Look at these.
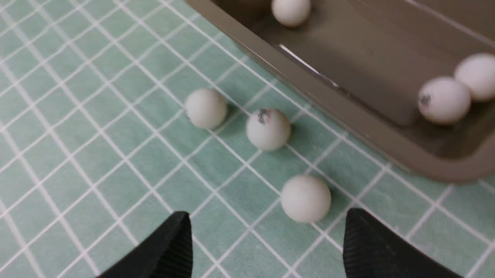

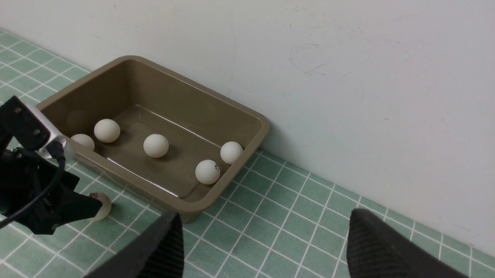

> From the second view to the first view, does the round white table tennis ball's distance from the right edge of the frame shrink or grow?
Shrink.
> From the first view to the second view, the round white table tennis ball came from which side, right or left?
Right.
